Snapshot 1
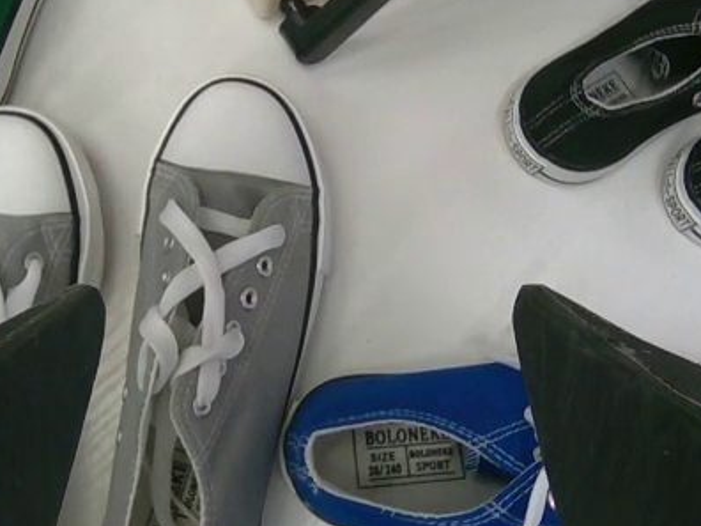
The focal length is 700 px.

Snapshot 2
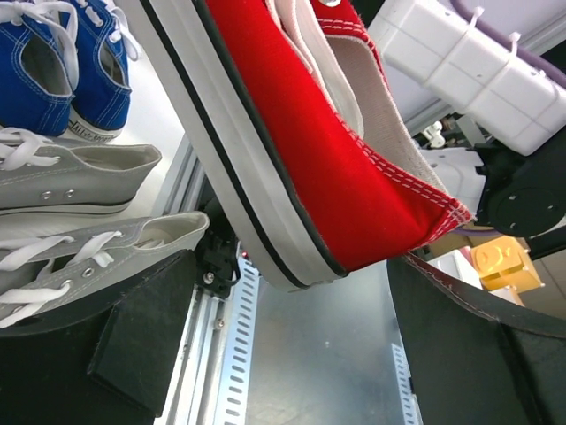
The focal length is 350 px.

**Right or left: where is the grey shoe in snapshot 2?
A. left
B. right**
A.

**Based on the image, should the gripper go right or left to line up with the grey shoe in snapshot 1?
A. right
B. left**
B.

